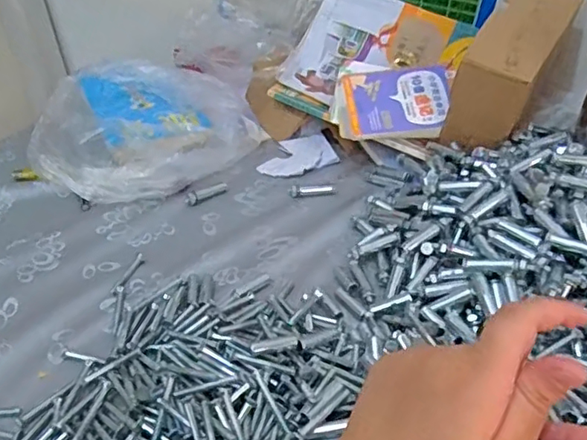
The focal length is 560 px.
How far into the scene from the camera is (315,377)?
17.43 inches

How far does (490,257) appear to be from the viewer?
1.713 feet

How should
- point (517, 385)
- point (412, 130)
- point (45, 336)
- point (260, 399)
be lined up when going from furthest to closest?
1. point (412, 130)
2. point (45, 336)
3. point (260, 399)
4. point (517, 385)

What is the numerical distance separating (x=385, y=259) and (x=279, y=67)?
0.328 metres

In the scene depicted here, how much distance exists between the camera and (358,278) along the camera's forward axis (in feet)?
1.789

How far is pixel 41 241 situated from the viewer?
1.942ft

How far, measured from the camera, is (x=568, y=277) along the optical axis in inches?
19.86

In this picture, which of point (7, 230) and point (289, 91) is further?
point (289, 91)

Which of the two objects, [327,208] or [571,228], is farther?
[327,208]

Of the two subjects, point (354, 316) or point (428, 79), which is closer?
point (354, 316)

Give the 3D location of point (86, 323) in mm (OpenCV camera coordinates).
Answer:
(-195, 98, 503)

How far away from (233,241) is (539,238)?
29.2 centimetres

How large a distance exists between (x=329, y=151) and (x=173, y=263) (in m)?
0.266

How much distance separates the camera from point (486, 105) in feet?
2.066

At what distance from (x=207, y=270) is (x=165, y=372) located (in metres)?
0.140

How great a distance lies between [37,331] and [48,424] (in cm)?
11.1

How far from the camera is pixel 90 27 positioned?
1206mm

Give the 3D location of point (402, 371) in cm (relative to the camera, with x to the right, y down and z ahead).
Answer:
(4.9, 6.9, 25.9)

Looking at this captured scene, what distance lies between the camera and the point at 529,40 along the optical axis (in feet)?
1.957

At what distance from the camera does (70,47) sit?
127.9cm

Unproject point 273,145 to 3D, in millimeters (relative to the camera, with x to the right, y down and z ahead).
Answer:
(-29, -100, 748)

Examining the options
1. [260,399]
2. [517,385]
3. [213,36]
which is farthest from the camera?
[213,36]

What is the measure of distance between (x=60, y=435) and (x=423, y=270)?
348 millimetres
